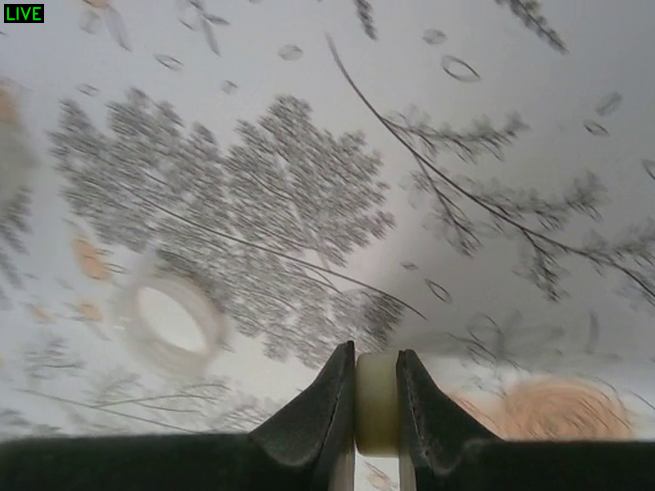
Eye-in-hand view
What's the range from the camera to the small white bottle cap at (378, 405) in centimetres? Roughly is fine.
Around 13 cm.
